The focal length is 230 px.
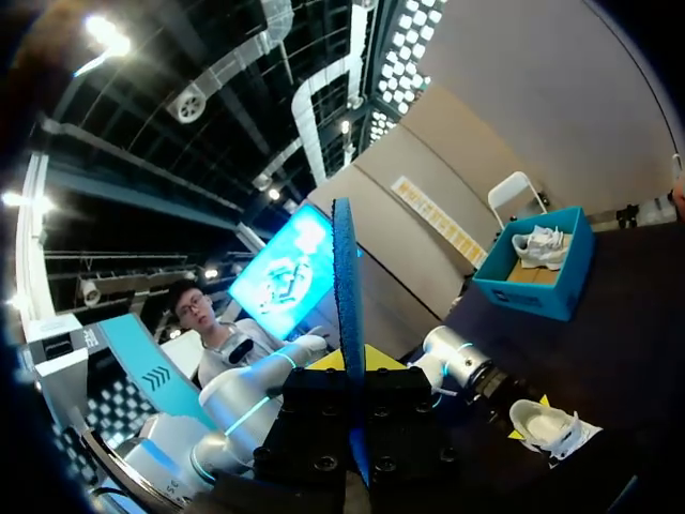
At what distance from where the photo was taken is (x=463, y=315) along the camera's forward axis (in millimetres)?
847

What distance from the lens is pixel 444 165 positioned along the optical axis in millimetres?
2298

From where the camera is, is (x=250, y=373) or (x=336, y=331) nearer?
(x=250, y=373)

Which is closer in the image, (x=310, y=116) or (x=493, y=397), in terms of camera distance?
(x=493, y=397)

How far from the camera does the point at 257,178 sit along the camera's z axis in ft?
19.083

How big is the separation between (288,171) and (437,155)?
220.98 inches

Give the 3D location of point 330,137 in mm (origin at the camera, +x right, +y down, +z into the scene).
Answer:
(-903, -4094, 6504)

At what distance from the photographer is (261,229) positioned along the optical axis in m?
7.492

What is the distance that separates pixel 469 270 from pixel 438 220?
2.168 ft

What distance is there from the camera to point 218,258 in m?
6.175

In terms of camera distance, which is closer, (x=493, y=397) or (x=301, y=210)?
(x=493, y=397)

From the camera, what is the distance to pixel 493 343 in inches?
23.30

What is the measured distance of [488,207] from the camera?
2315mm

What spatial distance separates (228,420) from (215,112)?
5.966 metres

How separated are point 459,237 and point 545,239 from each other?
70.38 inches

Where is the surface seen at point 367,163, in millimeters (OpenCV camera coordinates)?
(102, -1050, 2208)

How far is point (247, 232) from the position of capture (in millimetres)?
6366

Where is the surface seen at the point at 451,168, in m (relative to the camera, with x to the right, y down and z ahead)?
(1.088, -1.106, 2.312)

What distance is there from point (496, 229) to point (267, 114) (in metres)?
6.044

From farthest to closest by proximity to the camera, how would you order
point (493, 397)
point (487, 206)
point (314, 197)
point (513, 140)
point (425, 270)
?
point (487, 206)
point (425, 270)
point (314, 197)
point (513, 140)
point (493, 397)

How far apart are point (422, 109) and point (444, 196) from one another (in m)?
1.002

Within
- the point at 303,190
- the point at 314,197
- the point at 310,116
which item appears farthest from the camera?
the point at 303,190

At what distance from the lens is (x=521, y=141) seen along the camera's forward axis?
1183 mm
